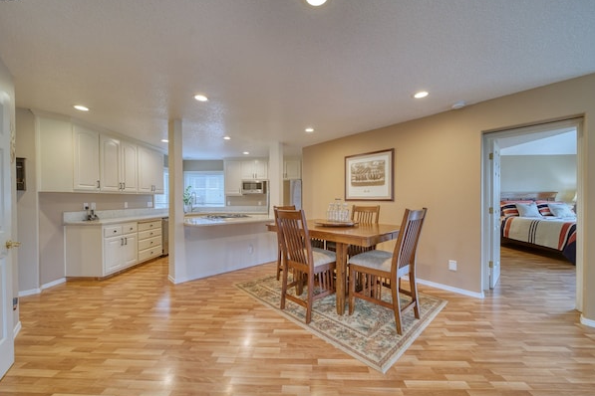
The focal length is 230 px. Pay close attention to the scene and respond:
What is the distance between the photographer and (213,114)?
9.60ft

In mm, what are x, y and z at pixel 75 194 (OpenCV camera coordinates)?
(-3272, -51, 3287)

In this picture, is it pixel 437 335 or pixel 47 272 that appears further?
pixel 47 272

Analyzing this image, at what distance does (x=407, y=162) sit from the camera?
3.29m

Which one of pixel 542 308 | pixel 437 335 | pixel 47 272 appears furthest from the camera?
pixel 47 272

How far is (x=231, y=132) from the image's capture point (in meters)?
3.73

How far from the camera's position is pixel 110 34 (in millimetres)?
1456

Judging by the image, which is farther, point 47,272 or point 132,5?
point 47,272

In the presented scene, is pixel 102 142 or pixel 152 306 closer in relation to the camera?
pixel 152 306

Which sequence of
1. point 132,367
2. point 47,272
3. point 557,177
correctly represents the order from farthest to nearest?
point 557,177 → point 47,272 → point 132,367

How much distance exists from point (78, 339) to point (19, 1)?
233cm

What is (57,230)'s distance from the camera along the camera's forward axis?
3.05 metres

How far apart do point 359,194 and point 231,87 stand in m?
2.61

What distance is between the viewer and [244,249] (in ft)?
12.6

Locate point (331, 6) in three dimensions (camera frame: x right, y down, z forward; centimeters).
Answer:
(19, -106, 126)

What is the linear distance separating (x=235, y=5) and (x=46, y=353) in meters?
2.73

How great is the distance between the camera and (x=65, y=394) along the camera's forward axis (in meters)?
1.32

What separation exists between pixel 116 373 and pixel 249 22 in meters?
2.41

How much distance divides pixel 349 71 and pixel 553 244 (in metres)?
5.06

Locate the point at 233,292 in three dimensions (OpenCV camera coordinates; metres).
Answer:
(-0.79, 1.17, 2.79)

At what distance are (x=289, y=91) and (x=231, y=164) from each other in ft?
13.1

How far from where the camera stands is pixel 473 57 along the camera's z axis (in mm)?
1745

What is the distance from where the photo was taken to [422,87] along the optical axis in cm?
223
